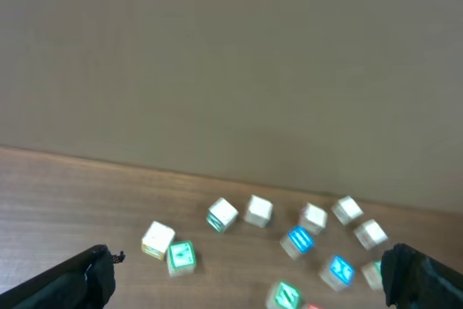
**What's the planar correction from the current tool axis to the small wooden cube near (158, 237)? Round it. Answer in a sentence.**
It's 12cm to the left and 17cm down in the gripper's frame.

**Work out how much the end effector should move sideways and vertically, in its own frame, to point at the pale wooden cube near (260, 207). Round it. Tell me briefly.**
Shift 1cm to the right and 18cm down.

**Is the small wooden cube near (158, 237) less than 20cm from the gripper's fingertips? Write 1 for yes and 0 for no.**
0

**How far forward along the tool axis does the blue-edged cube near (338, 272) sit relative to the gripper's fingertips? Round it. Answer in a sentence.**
The axial distance from the jaws to the blue-edged cube near (338, 272) is 22cm.

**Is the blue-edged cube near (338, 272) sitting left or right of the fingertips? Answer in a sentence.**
In the photo, the blue-edged cube near (338, 272) is found to the right of the gripper.

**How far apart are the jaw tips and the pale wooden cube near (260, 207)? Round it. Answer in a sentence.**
Measured at the fingertips, my distance to the pale wooden cube near (260, 207) is 34cm.

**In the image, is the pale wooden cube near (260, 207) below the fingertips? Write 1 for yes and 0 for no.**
0.

